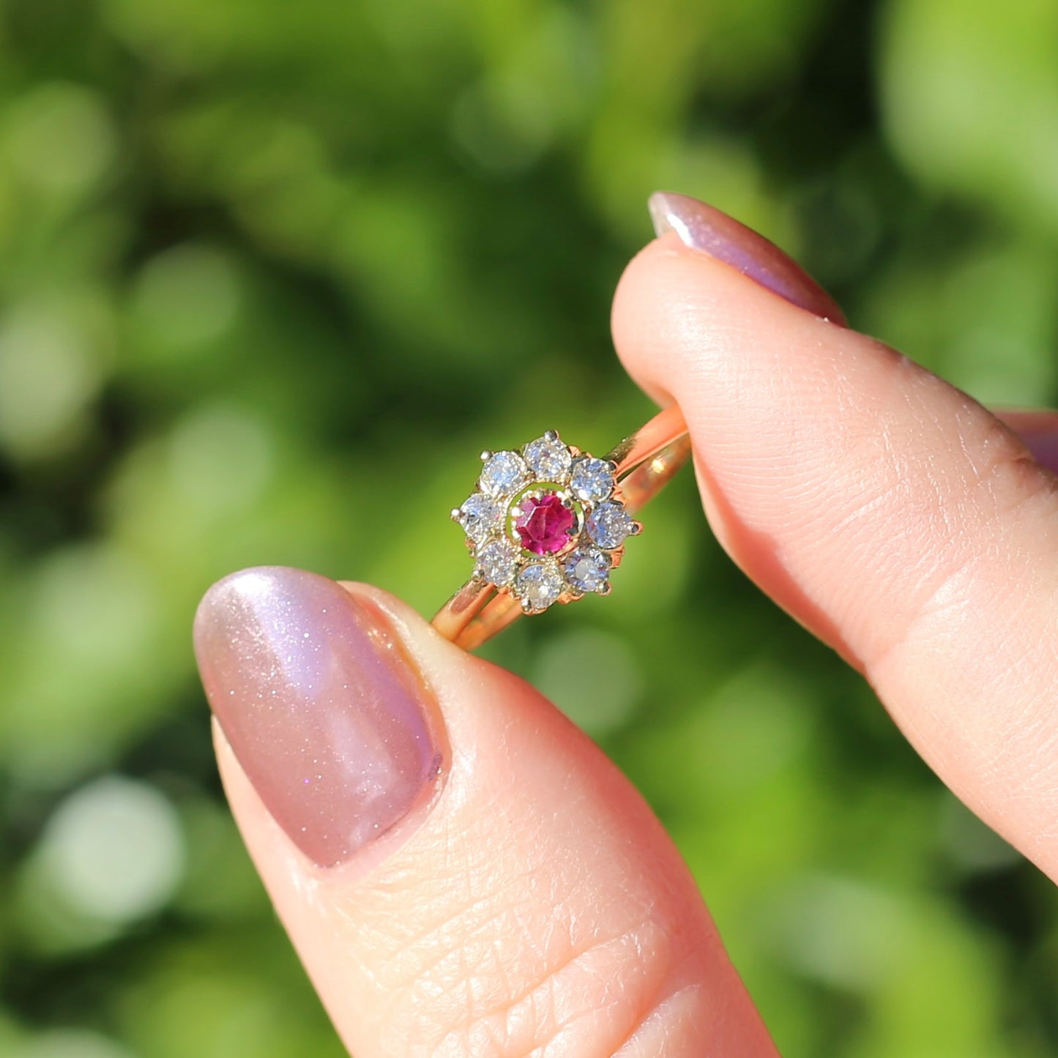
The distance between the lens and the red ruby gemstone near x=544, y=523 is 98 mm.
